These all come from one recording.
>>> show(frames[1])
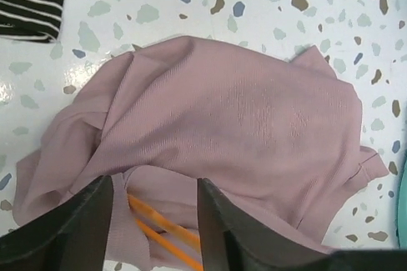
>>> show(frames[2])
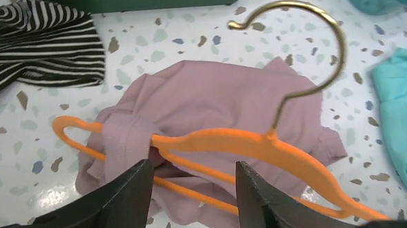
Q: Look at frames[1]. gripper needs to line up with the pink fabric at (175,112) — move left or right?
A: right
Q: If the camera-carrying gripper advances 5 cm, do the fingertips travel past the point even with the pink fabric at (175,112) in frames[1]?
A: no
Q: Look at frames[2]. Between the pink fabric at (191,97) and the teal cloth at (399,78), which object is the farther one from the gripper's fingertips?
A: teal cloth
